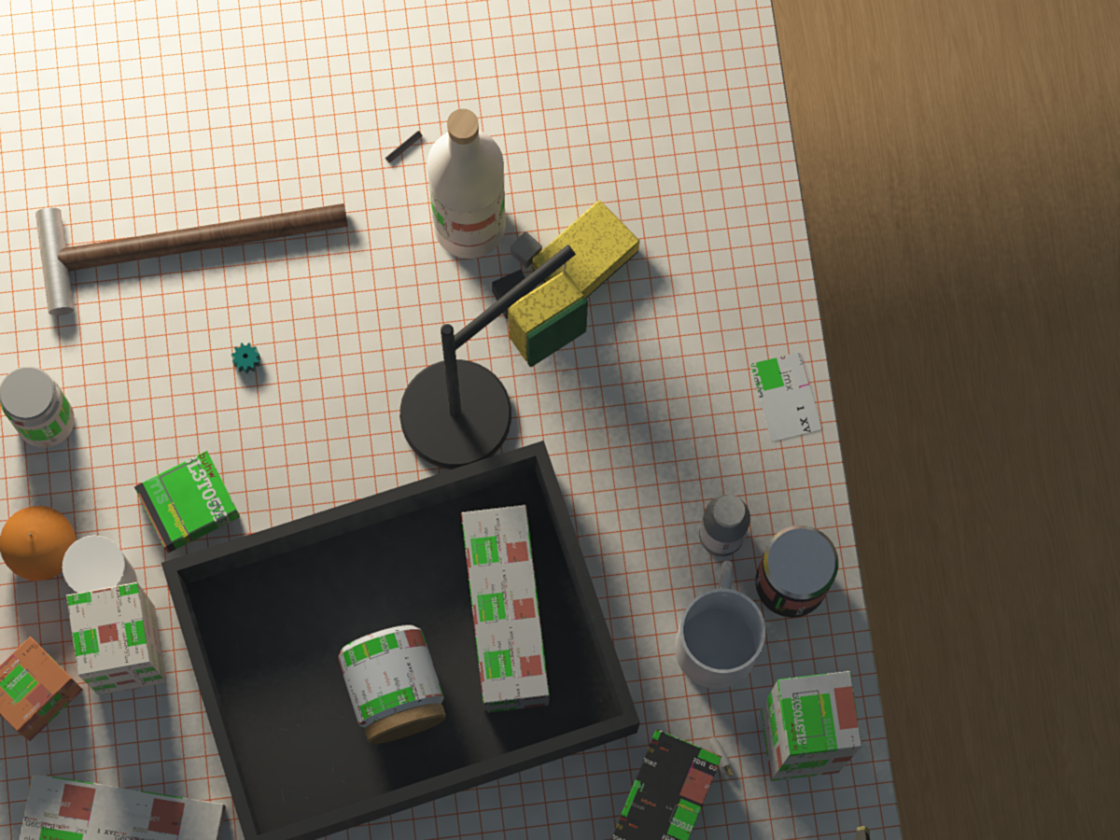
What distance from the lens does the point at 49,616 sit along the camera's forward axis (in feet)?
9.120

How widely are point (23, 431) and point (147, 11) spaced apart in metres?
0.497

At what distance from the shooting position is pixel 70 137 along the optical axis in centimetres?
290.7

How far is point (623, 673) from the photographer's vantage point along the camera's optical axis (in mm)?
2696

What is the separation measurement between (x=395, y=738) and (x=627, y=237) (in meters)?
0.571

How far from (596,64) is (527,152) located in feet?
0.407

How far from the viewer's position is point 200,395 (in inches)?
111.77

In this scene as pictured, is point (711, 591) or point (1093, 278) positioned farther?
point (1093, 278)

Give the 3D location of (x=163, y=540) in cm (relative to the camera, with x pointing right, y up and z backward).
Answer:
(-40.0, -12.2, -277.0)

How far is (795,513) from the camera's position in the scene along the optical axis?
2815 millimetres

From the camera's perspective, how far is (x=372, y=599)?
9.136ft

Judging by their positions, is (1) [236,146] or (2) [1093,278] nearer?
(1) [236,146]

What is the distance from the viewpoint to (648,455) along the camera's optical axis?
282.8 centimetres

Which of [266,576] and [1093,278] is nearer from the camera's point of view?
[266,576]

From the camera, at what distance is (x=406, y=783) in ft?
8.985

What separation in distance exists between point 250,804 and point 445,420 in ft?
1.436

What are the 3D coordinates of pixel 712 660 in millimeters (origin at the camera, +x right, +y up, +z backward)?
(154, -243, -2772)
